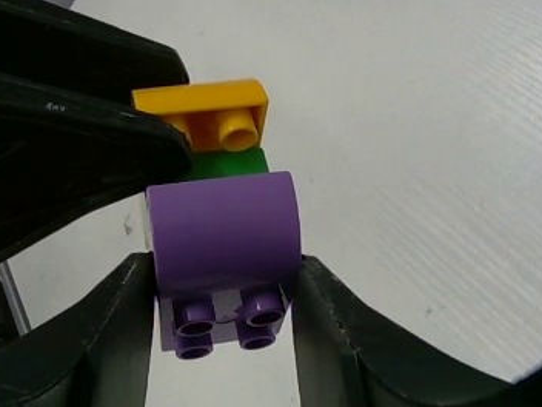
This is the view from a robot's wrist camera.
| measured distance the purple lego at (x=225, y=235) to the orange-yellow lego at (x=219, y=116) | 32 mm |
| the orange-yellow lego at (x=219, y=116) distance to camera | 146 mm |
| true width of the purple lego at (x=225, y=235) | 32 mm |
| lens-to-green brick distance | 149 mm |
| depth at the purple lego at (x=225, y=235) | 129 mm |
